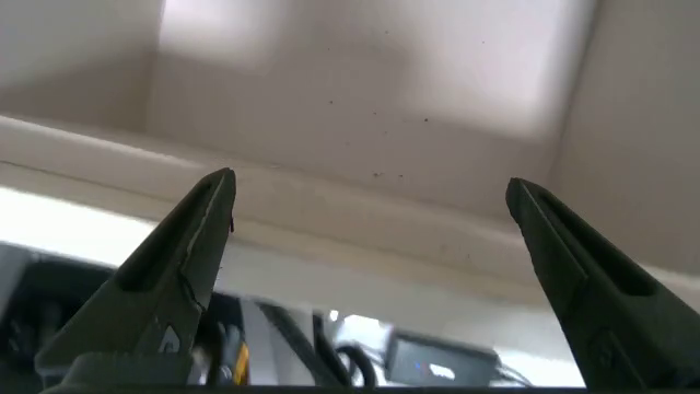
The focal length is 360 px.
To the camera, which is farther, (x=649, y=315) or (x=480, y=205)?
(x=480, y=205)

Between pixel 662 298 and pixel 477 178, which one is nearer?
pixel 662 298

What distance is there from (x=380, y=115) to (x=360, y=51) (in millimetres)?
51

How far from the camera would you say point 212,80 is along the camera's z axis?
0.28m

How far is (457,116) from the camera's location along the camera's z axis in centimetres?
28.3

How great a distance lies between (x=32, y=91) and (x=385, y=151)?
22.0cm

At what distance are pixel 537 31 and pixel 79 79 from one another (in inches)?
12.46

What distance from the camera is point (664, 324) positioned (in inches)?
2.84

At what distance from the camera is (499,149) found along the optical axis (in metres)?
0.28

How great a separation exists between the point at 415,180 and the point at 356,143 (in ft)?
0.18

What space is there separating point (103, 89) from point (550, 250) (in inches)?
10.58

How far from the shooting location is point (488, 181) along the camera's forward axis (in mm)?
286

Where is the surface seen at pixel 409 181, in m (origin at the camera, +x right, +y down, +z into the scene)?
(0.049, -0.012, 0.287)

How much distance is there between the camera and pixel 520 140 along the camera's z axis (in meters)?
0.28

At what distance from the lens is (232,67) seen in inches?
11.07

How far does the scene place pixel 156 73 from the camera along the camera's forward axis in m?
0.28

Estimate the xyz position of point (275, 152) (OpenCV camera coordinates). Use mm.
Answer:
(-58, -35, 288)

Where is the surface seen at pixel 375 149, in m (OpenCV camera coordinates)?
(0.022, -0.037, 0.287)

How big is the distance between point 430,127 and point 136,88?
224 mm

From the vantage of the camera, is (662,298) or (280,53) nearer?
(662,298)

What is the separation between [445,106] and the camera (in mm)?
282
